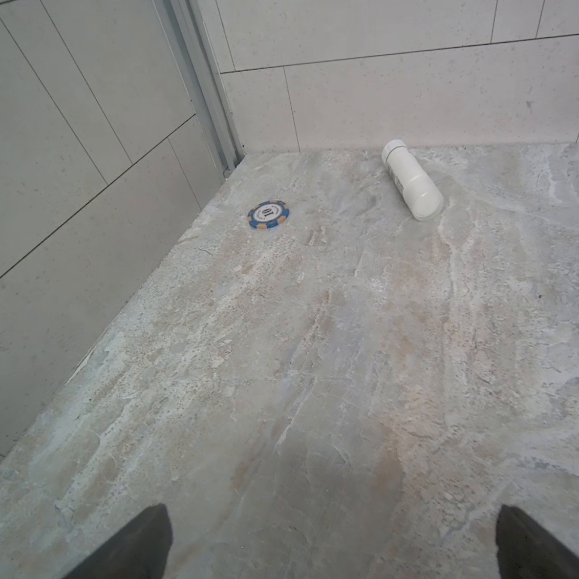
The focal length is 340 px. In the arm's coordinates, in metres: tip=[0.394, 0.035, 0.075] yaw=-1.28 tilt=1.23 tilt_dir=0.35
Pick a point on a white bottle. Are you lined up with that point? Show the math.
White bottle: pixel (411, 180)
Where the gripper would land if lowered straight down: (354, 569)
Offset right in the picture ≈ 0.061 m
Offset up in the picture ≈ 0.242 m
Picture right, in the arm's axes = (cos(yaw), sin(yaw)) = (cos(-1.28), sin(-1.28)) = (0.287, -0.958)
Picture up, in the arm's axes = (-sin(yaw), cos(yaw)) = (0.958, 0.287)
Move = offset right × picture right + offset up × picture up = 0.061 × (0.287, -0.958) + 0.242 × (0.958, 0.287) = (0.249, 0.011) m
New position = tip + move = (0.394, 0.035) + (0.249, 0.011) = (0.643, 0.046) m
Distance to move = √(0.249² + 0.011²) = 0.249 m
Lined up (within 0.02 m)? 0.249 ≥ 0.02, so no
